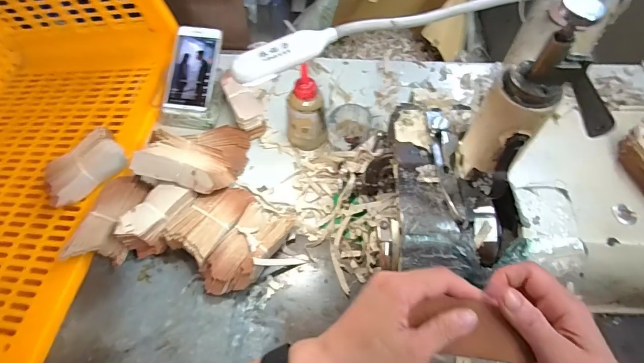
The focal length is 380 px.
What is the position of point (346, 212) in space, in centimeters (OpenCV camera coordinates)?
(3.5, 4.6, 54.8)

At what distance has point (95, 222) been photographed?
48.8cm

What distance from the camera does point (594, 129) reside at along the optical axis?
0.316 meters

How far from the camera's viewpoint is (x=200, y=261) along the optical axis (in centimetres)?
48.5

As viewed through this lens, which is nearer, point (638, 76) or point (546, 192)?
point (546, 192)

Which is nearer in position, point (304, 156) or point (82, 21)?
point (304, 156)

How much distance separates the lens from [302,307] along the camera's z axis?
0.497 metres

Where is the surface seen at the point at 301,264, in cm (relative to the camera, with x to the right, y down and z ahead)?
(-2.8, 11.4, 52.0)

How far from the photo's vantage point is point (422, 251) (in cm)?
39.8

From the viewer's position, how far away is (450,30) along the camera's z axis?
0.964m

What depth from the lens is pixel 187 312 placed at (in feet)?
1.614

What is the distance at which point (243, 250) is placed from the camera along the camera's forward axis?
483 mm

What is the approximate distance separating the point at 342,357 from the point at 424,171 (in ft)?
0.787

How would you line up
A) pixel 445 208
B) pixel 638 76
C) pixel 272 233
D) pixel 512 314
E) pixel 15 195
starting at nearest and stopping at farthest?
pixel 512 314
pixel 445 208
pixel 272 233
pixel 15 195
pixel 638 76

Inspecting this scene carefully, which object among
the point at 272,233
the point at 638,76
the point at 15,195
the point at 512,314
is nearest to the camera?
the point at 512,314

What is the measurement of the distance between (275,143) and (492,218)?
1.160 ft

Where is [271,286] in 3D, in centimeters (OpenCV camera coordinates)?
(-6.8, 14.1, 50.5)

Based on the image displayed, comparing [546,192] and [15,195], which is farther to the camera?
[15,195]

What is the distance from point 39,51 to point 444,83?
0.784m

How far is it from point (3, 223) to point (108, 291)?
21.6cm

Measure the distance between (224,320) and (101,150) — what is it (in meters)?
0.304

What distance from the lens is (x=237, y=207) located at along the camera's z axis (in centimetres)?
52.3

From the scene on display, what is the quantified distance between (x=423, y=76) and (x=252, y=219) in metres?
0.403
